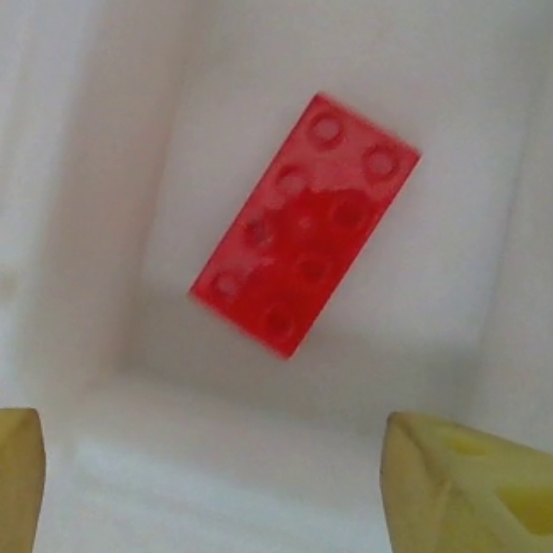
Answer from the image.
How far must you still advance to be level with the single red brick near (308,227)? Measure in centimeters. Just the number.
8.0
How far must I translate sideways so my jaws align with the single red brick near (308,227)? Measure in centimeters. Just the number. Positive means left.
-2.4
